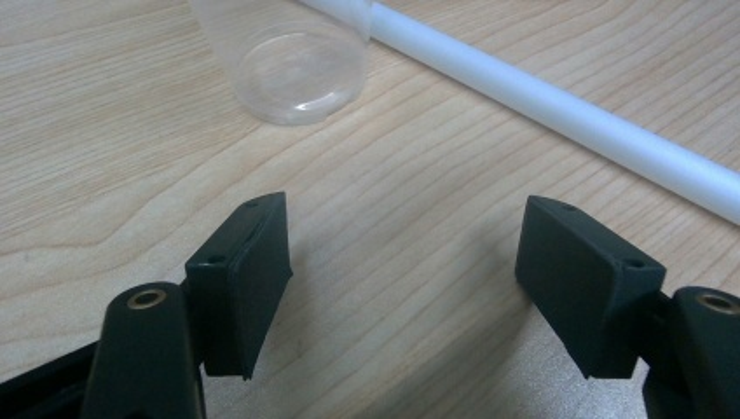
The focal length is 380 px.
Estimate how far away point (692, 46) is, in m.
0.15
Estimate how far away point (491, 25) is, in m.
0.16
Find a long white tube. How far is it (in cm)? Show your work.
Position in the image: (561, 109)
Opposite edges: (550, 127), (567, 93)
Apparent size = sqrt((567 - 550)^2 + (127 - 93)^2) = 38 px
Actual size ≈ 1.2 cm
Depth = focal length * actual size / apparent size = 380 * 1.2 / 38 = 12.0 cm
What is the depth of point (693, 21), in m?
0.16
